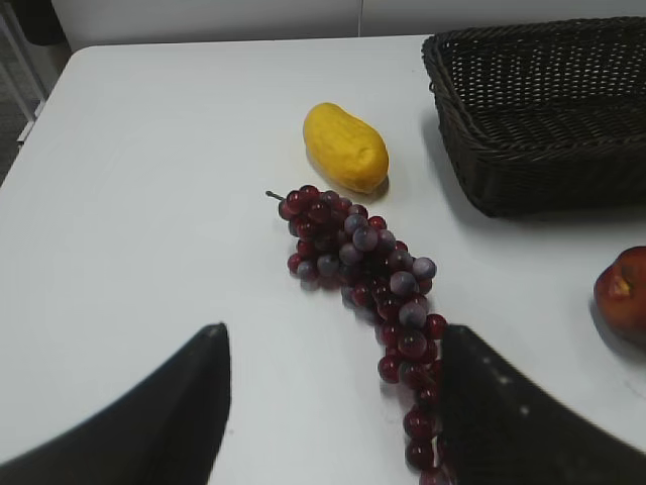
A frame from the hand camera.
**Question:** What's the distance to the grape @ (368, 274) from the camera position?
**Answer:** Roughly 0.385 metres.

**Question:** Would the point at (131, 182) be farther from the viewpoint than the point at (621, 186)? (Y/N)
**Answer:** Y.

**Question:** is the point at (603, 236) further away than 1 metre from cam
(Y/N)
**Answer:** N.

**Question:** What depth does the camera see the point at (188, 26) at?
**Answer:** Roughly 0.695 metres.

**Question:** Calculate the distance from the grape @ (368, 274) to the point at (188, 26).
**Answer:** Roughly 0.494 metres.

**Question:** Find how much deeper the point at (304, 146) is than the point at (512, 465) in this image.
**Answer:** Roughly 0.468 metres.

